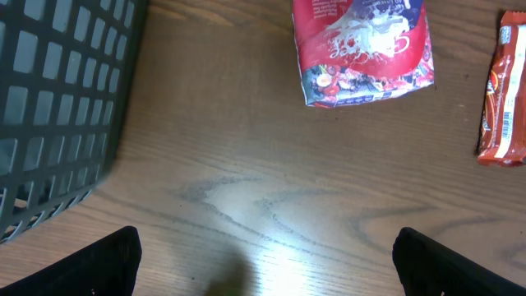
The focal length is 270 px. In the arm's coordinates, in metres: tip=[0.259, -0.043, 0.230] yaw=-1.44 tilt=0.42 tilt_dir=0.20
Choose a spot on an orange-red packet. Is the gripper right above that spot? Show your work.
Orange-red packet: pixel (503, 138)
Where the gripper would land: (270, 168)
Gap right in the picture ~ 0.273 m
Gap up in the picture ~ 0.040 m
Picture right, in the arm's axes = (cos(yaw), sin(yaw)) = (cos(-1.44), sin(-1.44)) = (0.130, -0.991)
Picture up, in the arm's axes = (-sin(yaw), cos(yaw)) = (0.991, 0.130)
Move = gap right * picture right + gap up * picture up = 0.273 * (0.130, -0.991) + 0.040 * (0.991, 0.130) = (0.075, -0.265) m
Target = tip + move = (0.259, -0.043) + (0.075, -0.265) = (0.334, -0.308) m
Distance to move = sqrt(0.075**2 + (-0.265)**2) = 0.275 m
Lined up (within 0.02 m)? 0.275 >= 0.02, so no
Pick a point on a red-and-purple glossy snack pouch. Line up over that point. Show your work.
Red-and-purple glossy snack pouch: pixel (364, 41)
Where the gripper would land: (270, 168)
Gap right in the picture ~ 0.092 m
Gap up in the picture ~ 0.134 m
Picture right, in the arm's axes = (cos(yaw), sin(yaw)) = (cos(-1.44), sin(-1.44)) = (0.130, -0.991)
Picture up, in the arm's axes = (-sin(yaw), cos(yaw)) = (0.991, 0.130)
Move = gap right * picture right + gap up * picture up = 0.092 * (0.130, -0.991) + 0.134 * (0.991, 0.130) = (0.145, -0.074) m
Target = tip + move = (0.259, -0.043) + (0.145, -0.074) = (0.404, -0.117) m
Distance to move = sqrt(0.145**2 + (-0.074)**2) = 0.163 m
Already lined up (within 0.02 m)? 0.163 >= 0.02, so no
